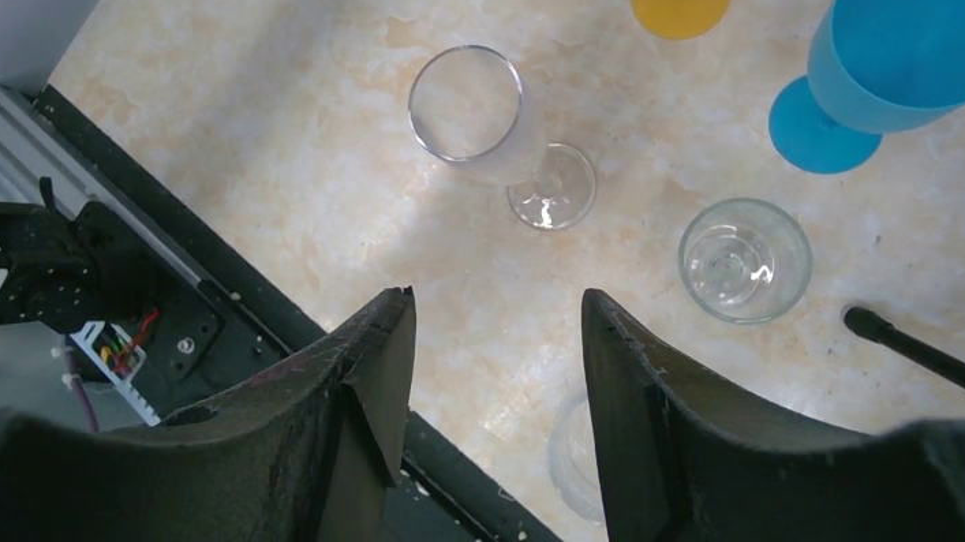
1. Swinging the camera right or left would put the black rod seen at 864,322 farther from the centre of view. Which is it?
Left
2. Pushed sideways the long way to the frame's border, which border does the black rod seen at 864,322 hit, left or right?
Left
